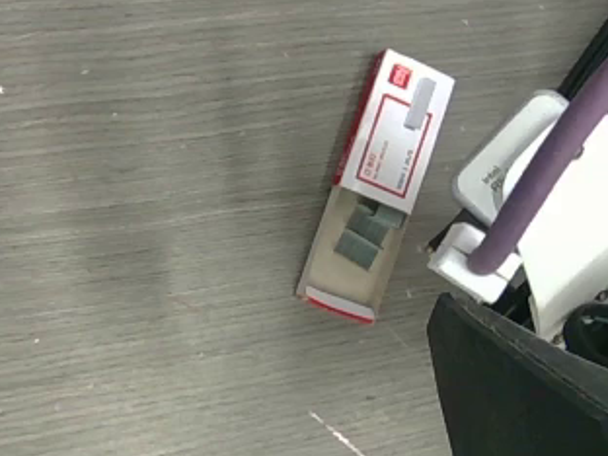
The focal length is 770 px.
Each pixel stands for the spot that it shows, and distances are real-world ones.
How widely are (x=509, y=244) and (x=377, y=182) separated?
160 millimetres

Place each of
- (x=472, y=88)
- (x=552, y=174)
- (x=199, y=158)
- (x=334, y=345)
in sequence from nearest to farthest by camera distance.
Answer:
(x=552, y=174) → (x=199, y=158) → (x=334, y=345) → (x=472, y=88)

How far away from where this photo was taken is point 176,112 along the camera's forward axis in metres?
0.337

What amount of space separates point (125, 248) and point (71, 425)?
0.080 metres

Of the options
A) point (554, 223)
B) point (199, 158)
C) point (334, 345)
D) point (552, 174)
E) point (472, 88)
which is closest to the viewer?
point (552, 174)

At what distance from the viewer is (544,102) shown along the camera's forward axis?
0.224 metres

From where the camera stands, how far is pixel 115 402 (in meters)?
0.328

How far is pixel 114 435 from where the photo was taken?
12.90 inches

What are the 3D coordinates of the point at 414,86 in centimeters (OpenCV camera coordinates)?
(5.0, -6.6, 36.3)

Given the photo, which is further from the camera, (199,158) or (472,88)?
(472,88)

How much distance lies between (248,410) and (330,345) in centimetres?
4.8

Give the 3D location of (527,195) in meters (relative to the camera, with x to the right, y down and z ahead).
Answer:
(0.053, -0.008, 0.192)

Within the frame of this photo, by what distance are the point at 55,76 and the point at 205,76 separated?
2.61 inches

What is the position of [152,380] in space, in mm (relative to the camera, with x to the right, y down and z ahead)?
(-67, 67, 333)

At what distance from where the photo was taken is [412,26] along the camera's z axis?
377 millimetres

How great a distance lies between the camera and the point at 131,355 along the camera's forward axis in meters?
0.330

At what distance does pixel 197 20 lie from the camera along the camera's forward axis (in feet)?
1.116

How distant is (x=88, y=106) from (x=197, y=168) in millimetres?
55

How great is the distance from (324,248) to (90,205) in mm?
109

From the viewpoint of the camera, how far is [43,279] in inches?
12.49

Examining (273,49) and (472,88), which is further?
(472,88)

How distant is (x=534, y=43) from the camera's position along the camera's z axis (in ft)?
1.314

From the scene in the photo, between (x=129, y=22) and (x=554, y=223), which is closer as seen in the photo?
(x=554, y=223)
